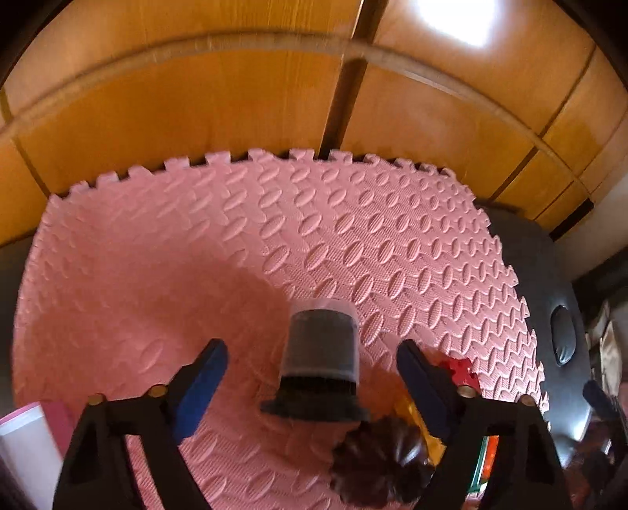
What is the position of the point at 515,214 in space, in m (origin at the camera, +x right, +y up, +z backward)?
(0.439, 0.130, -0.372)

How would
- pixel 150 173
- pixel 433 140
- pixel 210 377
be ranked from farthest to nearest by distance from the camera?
pixel 433 140 > pixel 150 173 > pixel 210 377

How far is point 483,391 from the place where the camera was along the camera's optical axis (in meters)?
0.16

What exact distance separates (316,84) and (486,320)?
28.3 cm

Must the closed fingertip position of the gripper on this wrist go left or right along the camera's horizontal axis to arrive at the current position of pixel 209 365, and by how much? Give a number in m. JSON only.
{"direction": "left", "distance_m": 0.043}

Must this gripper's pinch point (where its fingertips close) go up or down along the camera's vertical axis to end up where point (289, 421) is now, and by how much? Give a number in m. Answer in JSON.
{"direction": "down", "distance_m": 0.059}

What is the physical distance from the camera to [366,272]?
0.628 ft

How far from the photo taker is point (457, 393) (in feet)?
0.23

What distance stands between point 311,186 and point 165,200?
0.14 meters

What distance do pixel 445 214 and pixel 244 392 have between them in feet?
0.89

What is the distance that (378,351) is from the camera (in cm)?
16.5

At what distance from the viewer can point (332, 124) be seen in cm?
22.1

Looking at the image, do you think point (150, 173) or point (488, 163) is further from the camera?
point (488, 163)

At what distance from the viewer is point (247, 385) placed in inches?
5.47

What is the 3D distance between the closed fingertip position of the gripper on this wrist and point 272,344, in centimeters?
3.7

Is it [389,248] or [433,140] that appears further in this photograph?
[433,140]

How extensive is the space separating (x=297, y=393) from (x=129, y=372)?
0.12 metres

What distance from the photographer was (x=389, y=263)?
7.86 inches

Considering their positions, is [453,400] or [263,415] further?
[263,415]

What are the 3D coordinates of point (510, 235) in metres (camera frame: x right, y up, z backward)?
(0.339, 0.067, -0.307)

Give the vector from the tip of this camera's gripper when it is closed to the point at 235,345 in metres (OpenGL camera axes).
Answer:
(-0.050, -0.011, -0.018)

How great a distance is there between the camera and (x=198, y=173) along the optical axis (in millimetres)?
204

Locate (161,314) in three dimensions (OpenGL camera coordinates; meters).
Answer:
(-0.106, -0.028, -0.145)

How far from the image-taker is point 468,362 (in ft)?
0.54

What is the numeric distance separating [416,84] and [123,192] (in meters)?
0.32

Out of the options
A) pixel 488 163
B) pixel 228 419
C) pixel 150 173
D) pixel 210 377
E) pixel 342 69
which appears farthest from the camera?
pixel 488 163

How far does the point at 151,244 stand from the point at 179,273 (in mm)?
41
